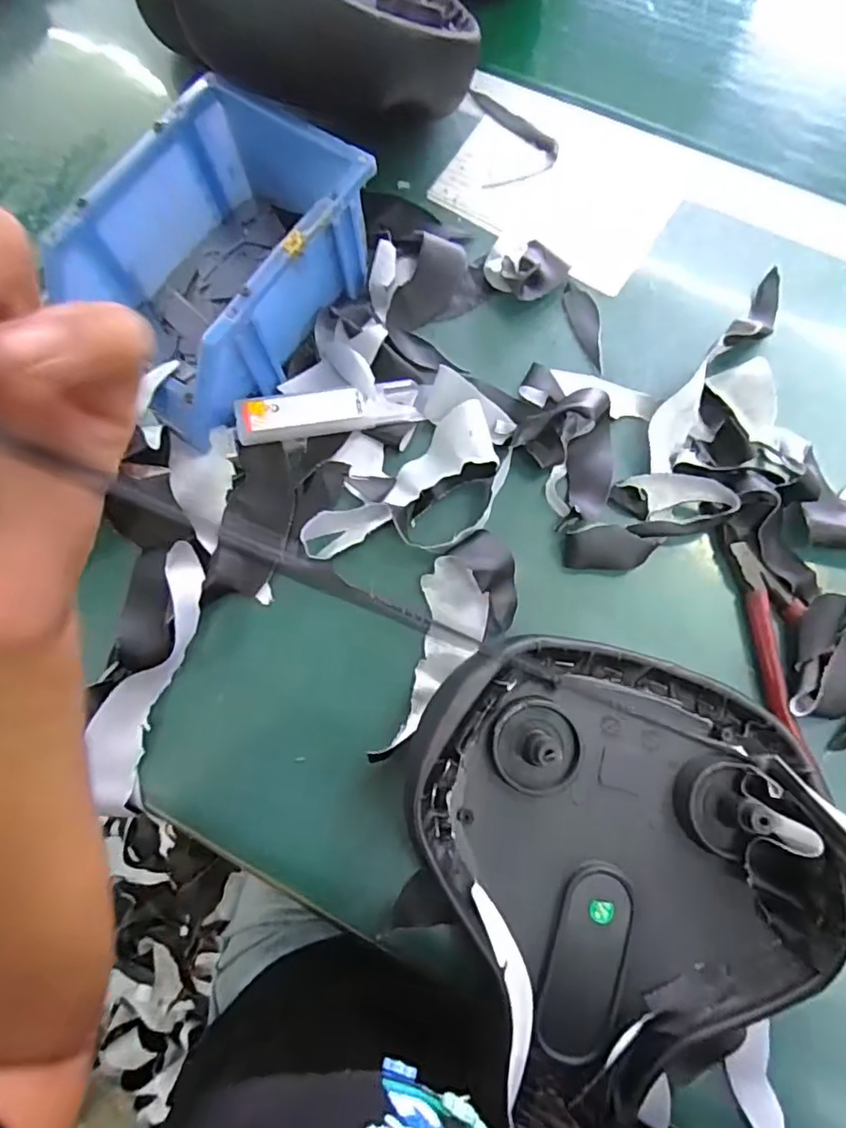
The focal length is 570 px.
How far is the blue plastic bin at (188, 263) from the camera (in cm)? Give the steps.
Opposite edges: (367, 154), (158, 362)
True size ≈ 17.2 cm
Size in the image = √((367 - 158)² + (362 - 154)²) = 295 px
Distance = focal length × true size / size in the image = 570 × 17.2 / 295 = 33.2 cm
